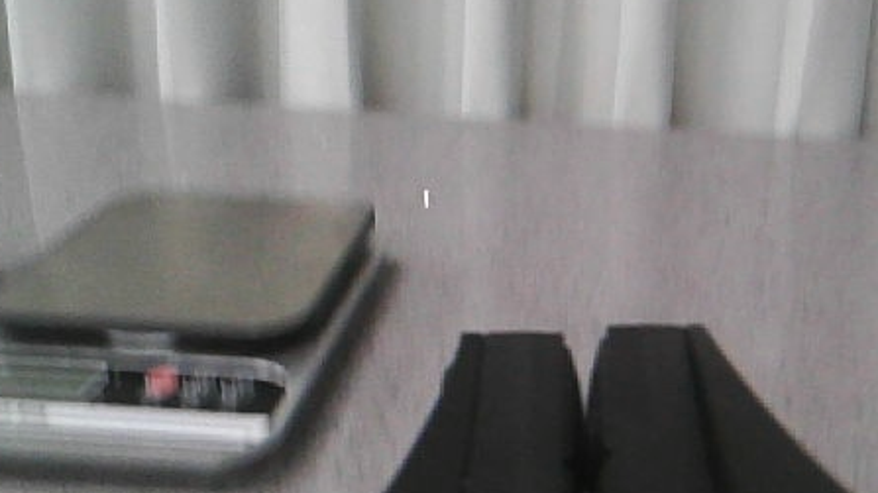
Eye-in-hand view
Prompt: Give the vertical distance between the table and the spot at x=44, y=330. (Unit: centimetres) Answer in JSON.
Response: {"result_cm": 3.0}

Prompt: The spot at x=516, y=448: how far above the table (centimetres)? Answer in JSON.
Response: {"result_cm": 16.9}

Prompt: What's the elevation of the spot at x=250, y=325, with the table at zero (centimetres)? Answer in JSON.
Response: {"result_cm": 3.6}

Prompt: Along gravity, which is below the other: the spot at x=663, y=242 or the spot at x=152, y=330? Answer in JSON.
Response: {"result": "spot at x=663, y=242"}

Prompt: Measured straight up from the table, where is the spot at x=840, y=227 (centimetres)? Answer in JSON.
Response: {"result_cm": 0.0}

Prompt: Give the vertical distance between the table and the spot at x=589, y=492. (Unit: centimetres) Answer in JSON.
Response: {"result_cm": 16.7}

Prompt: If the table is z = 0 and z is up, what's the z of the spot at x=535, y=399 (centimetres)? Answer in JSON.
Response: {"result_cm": 16.9}

